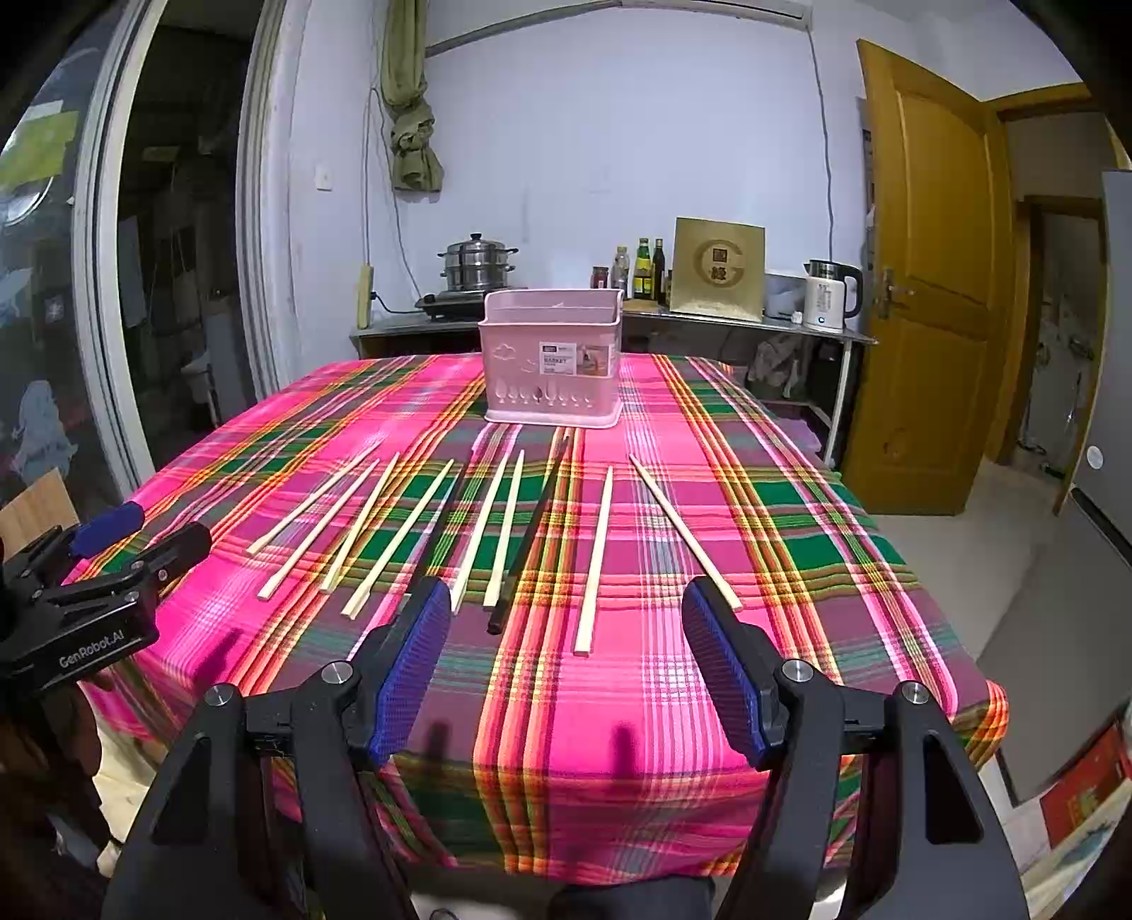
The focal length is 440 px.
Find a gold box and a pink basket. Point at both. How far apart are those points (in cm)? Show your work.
Gold box: pixel (717, 260), depth ≈ 114.9 cm
Pink basket: pixel (552, 346), depth ≈ 42.4 cm
Gap in the image plane ≈ 70.7 cm
Depth gap = 114.9 − 42.4 = 72.5 cm
Distance = √(gap in the image plane² + depth gap²) = √(70.7² + 72.5²) = 101.3 cm
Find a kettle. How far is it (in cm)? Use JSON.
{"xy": [823, 311], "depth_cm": 114.1}
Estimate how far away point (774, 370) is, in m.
1.535
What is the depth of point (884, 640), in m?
0.180
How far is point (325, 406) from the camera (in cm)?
55.4
